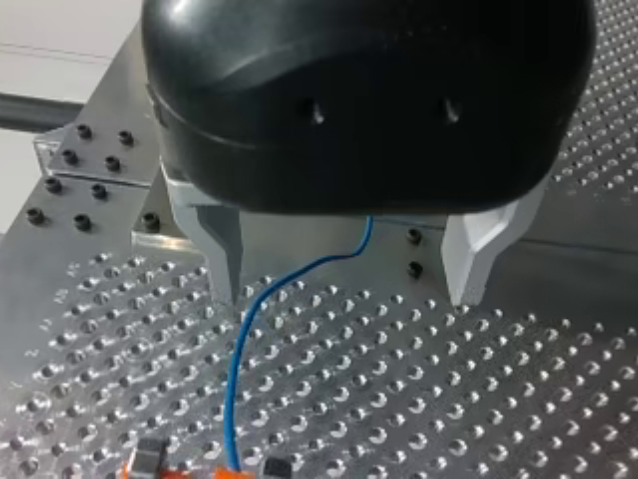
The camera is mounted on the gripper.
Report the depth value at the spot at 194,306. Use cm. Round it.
~35 centimetres
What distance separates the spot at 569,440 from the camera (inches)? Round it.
~12 inches
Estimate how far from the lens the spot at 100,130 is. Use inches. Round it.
~18 inches
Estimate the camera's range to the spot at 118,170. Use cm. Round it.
~42 centimetres
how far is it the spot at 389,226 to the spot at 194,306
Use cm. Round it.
~14 centimetres
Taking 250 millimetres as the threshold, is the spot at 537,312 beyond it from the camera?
Yes
